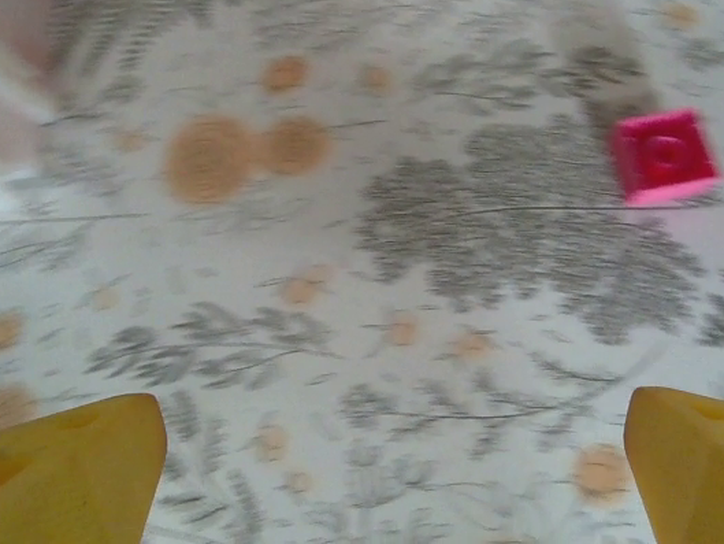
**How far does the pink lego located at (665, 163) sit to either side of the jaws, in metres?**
0.110 m right

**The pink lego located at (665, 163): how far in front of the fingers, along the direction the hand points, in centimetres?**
12.9 cm

